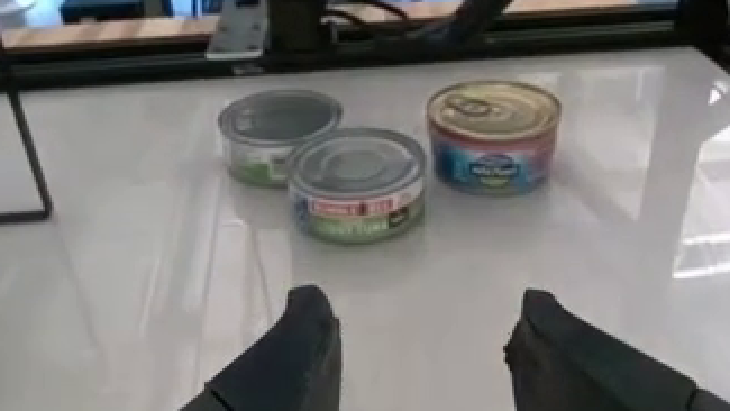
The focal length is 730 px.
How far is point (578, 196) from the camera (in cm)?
45.8
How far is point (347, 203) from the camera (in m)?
0.411
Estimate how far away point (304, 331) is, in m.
0.091
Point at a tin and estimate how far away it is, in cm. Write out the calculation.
Pixel: (490, 117)
Opposite edges: (432, 138), (555, 138)
Size in pixels = 555 - 432 = 123 px
Actual size ≈ 7.6 cm
Distance from the camera = focal length * actual size / size in pixels = 730 * 7.6 / 123 = 45.1 cm
